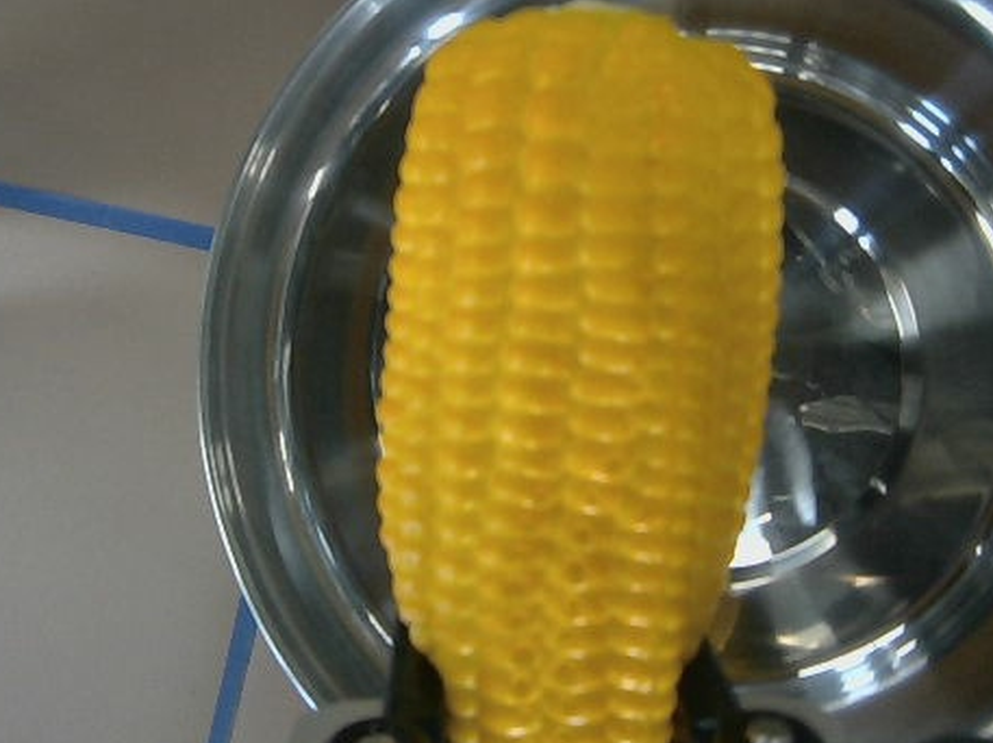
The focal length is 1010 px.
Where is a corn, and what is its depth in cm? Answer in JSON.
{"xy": [583, 270], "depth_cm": 11.8}
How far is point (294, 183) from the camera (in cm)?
27.1
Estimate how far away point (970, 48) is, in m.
0.237
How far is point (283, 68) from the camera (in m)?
0.411
